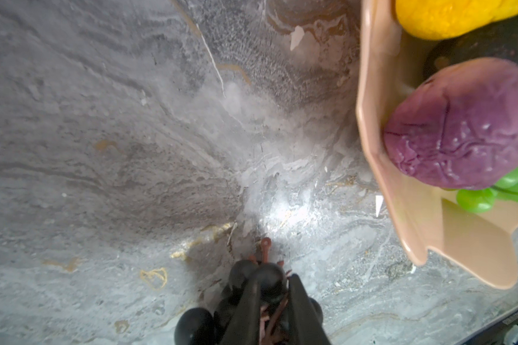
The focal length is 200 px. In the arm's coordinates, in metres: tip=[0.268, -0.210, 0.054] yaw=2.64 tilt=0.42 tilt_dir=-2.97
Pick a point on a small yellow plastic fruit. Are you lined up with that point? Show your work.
Small yellow plastic fruit: pixel (436, 14)
Going straight down, the gripper lands at: (268, 279)
Error right in the picture ≈ 0.080 m
Error up in the picture ≈ 0.118 m
Picture right, in the arm's axes = (cos(yaw), sin(yaw)) = (cos(2.64), sin(2.64)) = (-0.877, 0.481)
Picture up, in the arm's axes = (-sin(yaw), cos(yaw)) = (-0.481, -0.877)
Move = error right × picture right + error up × picture up = 0.080 × (-0.877, 0.481) + 0.118 × (-0.481, -0.877) = (-0.127, -0.065) m
Goal = tip + move = (0.268, -0.210) + (-0.127, -0.065) = (0.141, -0.275) m
Length of the move = √((-0.127)² + (-0.065)²) = 0.143 m
Lined up (within 0.02 m)? 0.143 ≥ 0.02, so no
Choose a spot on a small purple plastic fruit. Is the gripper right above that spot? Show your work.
Small purple plastic fruit: pixel (462, 130)
Going straight down, the gripper lands at: (268, 279)
Error right in the picture ≈ 0.078 m
Error up in the picture ≈ 0.069 m
Picture right, in the arm's axes = (cos(yaw), sin(yaw)) = (cos(2.64), sin(2.64)) = (-0.877, 0.481)
Picture up, in the arm's axes = (-sin(yaw), cos(yaw)) = (-0.481, -0.877)
Move = error right × picture right + error up × picture up = 0.078 × (-0.877, 0.481) + 0.069 × (-0.481, -0.877) = (-0.102, -0.023) m
Goal = tip + move = (0.268, -0.210) + (-0.102, -0.023) = (0.166, -0.233) m
Length of the move = √((-0.102)² + (-0.023)²) = 0.105 m
Lined up (within 0.02 m)? 0.105 ≥ 0.02, so no
